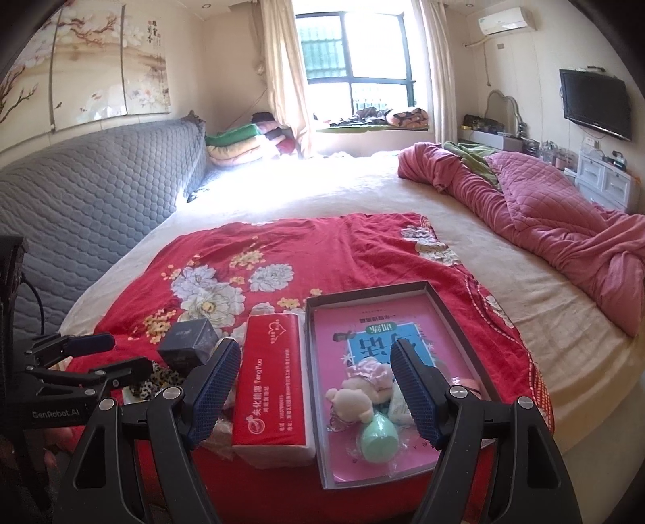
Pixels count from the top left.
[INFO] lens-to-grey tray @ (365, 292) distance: 0.423 m
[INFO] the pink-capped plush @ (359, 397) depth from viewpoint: 0.248 m
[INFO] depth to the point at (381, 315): 0.405 m
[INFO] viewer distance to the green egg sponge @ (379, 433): 0.211 m
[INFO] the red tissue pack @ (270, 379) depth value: 0.237 m
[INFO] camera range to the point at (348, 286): 0.479 m
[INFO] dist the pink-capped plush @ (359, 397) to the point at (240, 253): 0.516 m
